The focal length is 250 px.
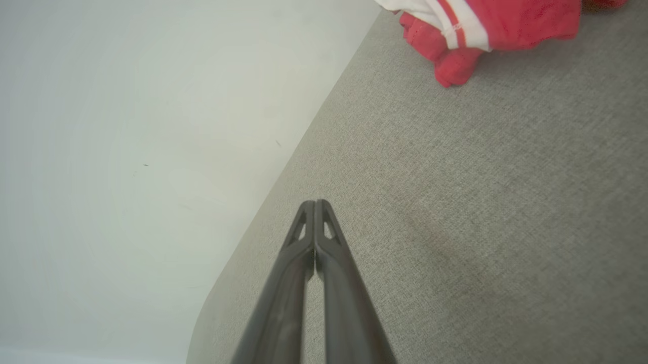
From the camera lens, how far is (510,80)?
154mm

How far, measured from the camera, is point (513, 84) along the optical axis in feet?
0.496

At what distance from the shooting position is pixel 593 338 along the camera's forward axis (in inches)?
3.51

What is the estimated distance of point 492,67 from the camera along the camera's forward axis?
16.6 cm

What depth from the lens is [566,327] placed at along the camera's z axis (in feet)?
0.320
